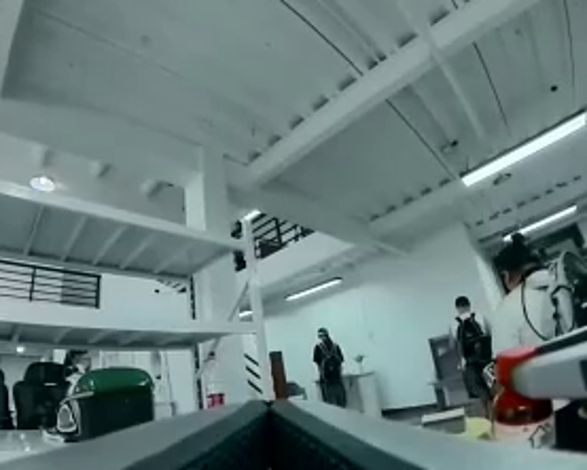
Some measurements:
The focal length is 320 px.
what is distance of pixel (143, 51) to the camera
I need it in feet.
5.0
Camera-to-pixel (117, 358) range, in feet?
14.8
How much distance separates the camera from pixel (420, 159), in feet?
9.8
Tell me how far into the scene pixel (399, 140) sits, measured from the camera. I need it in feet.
8.8
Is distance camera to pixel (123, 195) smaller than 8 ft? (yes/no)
No.
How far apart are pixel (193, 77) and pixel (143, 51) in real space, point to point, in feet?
1.1
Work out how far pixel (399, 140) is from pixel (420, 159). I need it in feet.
1.5
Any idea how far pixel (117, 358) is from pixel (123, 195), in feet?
9.7
